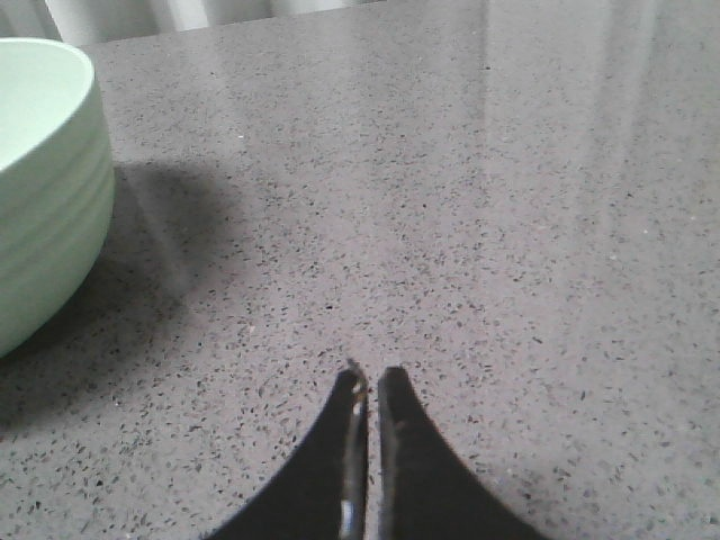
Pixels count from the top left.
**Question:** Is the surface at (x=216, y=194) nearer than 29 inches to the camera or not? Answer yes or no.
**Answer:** Yes

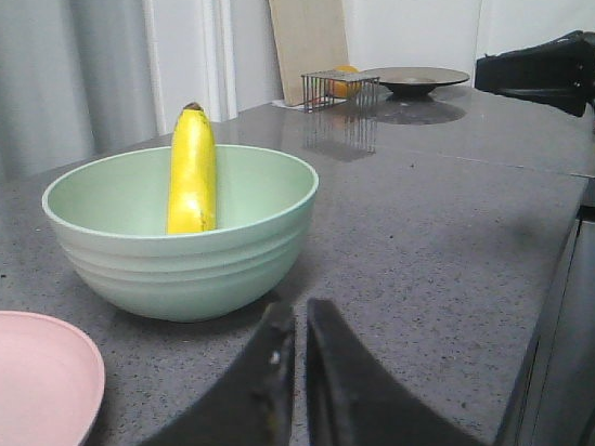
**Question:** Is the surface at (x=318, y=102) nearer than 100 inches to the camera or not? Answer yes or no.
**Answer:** Yes

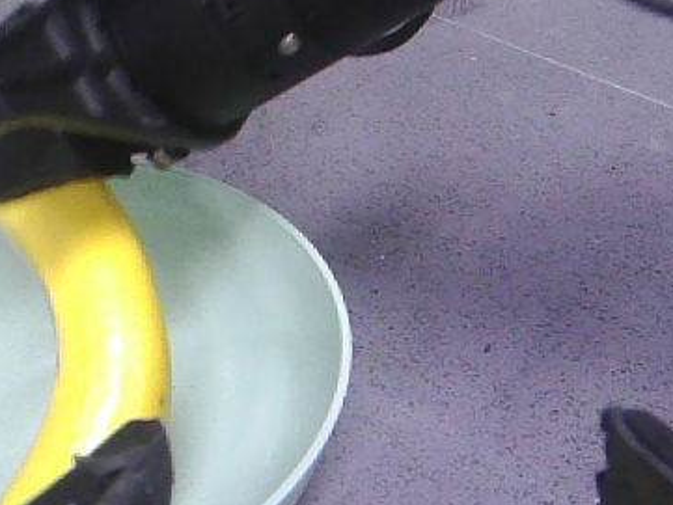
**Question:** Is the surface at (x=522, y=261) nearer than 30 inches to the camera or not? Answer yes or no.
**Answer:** Yes

